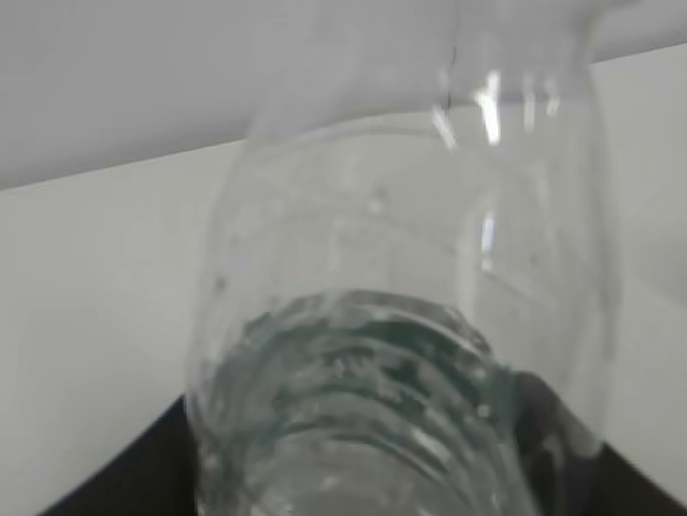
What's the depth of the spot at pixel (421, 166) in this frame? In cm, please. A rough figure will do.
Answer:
I'd say 38cm.
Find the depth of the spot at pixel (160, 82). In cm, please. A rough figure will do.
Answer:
I'd estimate 36cm.
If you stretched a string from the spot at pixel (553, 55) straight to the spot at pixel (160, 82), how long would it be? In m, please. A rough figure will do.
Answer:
Estimated: 0.35m.
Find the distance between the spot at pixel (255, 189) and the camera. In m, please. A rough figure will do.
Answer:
0.34m, roughly.
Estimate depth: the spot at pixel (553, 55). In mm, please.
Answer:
565mm or so.
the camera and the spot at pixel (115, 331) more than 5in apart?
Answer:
yep
